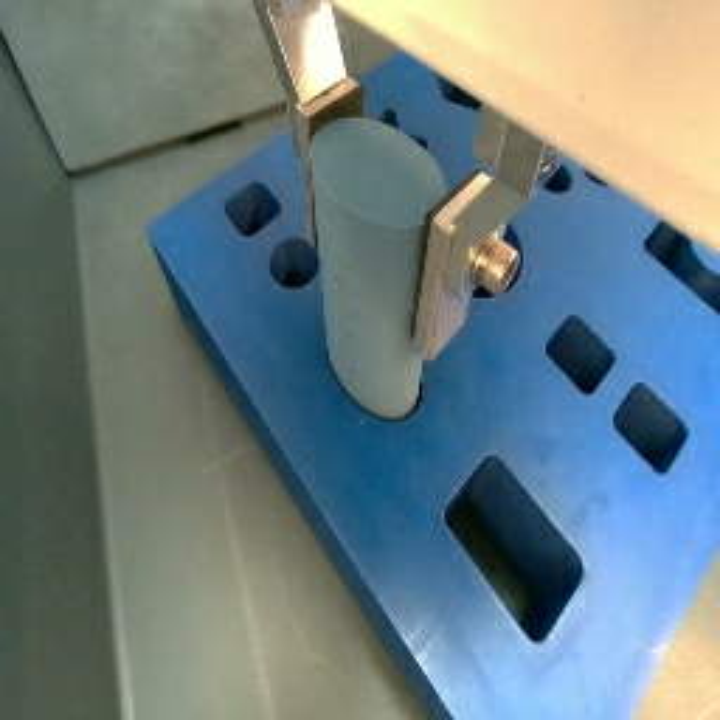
**Question:** How far do you reckon pixel (479, 195) is from pixel (262, 113), in inches? Reply in plain English.
**Answer:** Pixel (479, 195) and pixel (262, 113) are 9.7 in apart.

**Question:** Quick check: how far is pixel (406, 364) from pixel (527, 167), in inches? Reply in plain English.
**Answer:** Taking depth into account, pixel (406, 364) and pixel (527, 167) are 2.6 in apart.

**Question:** Identify whichever of pixel (473, 195) and pixel (262, 113) lies farther from the camera. Reply in plain English.
**Answer:** Comparing pixel (473, 195) with pixel (262, 113), the object at greater depth is pixel (262, 113).

**Question:** Measure pixel (473, 195) to pixel (473, 471), straight line. (in inches) Reply in plain English.
**Answer:** Straight-line distance, pixel (473, 195) to pixel (473, 471): 3.2 in.

